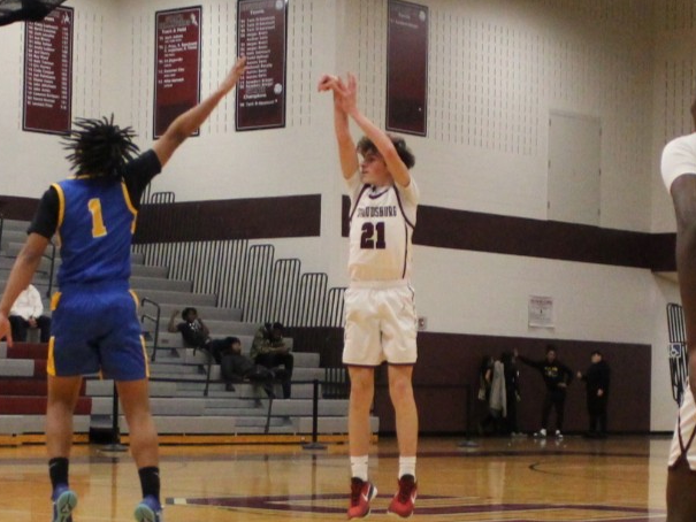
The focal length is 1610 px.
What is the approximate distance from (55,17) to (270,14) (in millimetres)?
3855

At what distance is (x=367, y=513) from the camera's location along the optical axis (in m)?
9.61

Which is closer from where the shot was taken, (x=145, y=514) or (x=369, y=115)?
(x=145, y=514)

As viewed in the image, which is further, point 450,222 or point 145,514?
point 450,222

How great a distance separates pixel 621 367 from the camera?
104 feet

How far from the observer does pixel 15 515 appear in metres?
9.55

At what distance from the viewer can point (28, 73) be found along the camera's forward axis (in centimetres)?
2737

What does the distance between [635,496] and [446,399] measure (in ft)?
51.6

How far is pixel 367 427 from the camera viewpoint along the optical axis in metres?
9.58

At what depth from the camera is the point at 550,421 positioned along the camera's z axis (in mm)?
30315

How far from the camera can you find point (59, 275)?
7180mm

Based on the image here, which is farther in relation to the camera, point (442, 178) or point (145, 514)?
point (442, 178)

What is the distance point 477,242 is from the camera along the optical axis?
2852 centimetres

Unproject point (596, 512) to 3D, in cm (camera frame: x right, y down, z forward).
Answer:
(165, 167, 1069)

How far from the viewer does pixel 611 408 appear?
31392 mm

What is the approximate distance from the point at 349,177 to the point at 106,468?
6.23m

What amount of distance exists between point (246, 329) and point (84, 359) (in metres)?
19.2

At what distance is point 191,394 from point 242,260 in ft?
13.6

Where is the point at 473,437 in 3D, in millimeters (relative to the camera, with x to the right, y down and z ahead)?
(2141, 3014, 27460)

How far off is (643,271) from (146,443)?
26.0m

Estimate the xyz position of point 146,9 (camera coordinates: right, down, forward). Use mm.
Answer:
(-3552, -4433, 28579)
